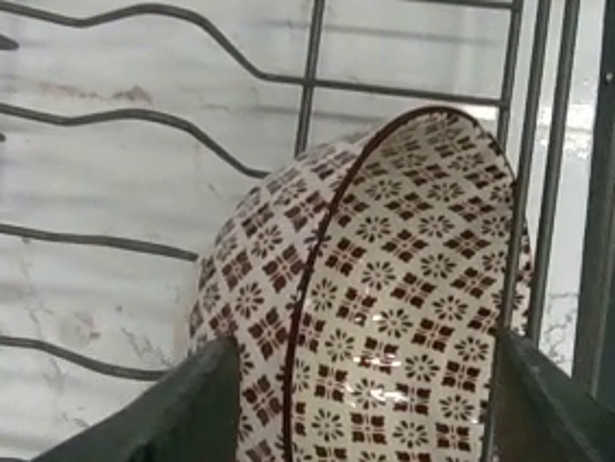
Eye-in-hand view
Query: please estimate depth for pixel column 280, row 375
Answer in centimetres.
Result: approx. 16.1cm
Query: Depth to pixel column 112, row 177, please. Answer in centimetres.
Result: approx. 30.2cm
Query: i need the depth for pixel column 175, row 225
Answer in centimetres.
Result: approx. 29.6cm
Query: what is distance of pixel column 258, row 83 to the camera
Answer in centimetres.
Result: approx. 29.5cm
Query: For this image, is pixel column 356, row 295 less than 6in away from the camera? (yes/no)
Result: no
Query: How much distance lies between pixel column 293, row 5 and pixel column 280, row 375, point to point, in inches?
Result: approx. 6.7in
